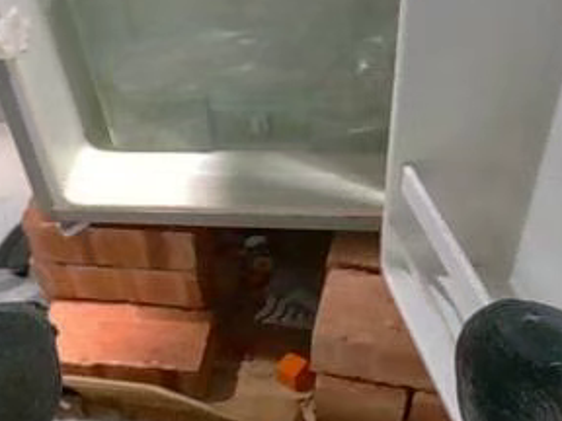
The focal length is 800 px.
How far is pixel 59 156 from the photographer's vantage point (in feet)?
2.669

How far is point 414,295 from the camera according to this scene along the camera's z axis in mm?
622

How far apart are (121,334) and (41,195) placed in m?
0.194

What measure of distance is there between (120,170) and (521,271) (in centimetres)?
45.9

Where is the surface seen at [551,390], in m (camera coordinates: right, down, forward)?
(0.026, 0.018, 0.078)

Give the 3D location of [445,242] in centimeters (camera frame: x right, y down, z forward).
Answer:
(10.3, 2.2, 50.9)

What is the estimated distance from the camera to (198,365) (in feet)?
2.861

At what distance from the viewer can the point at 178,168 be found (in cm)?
85.2

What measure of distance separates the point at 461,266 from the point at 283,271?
54.2cm

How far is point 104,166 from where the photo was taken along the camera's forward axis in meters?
0.860

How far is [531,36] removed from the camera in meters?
0.479

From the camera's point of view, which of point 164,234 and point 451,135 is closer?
point 451,135

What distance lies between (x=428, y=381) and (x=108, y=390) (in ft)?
1.174

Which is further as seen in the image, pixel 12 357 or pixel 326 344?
pixel 326 344

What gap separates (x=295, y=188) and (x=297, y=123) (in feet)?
0.231

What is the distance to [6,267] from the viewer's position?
107.7 cm

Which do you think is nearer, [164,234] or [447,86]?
[447,86]

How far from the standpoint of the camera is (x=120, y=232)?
860 mm

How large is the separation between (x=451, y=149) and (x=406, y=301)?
14.6cm

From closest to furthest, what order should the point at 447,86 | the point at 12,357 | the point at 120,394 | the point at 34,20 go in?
1. the point at 12,357
2. the point at 447,86
3. the point at 34,20
4. the point at 120,394

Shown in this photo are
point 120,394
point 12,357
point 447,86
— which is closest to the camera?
point 12,357

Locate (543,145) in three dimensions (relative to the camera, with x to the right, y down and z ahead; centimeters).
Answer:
(15.9, -3.9, 50.4)

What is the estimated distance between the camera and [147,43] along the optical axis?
78.7cm
